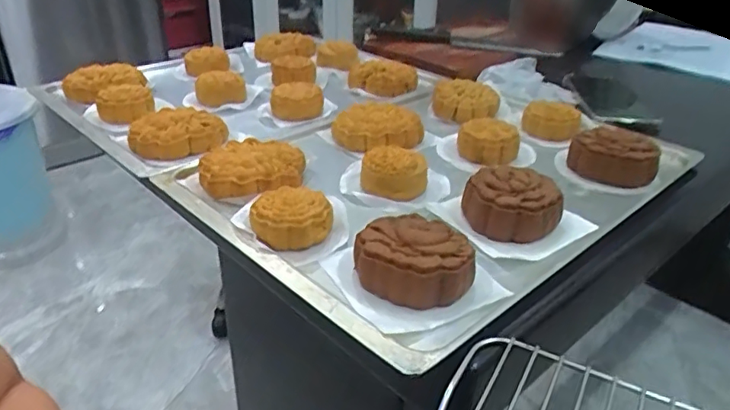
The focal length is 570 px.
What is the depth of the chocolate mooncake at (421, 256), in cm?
38.3
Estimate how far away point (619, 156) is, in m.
0.51
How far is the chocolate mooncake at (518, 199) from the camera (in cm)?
44.7
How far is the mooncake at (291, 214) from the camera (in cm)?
43.2
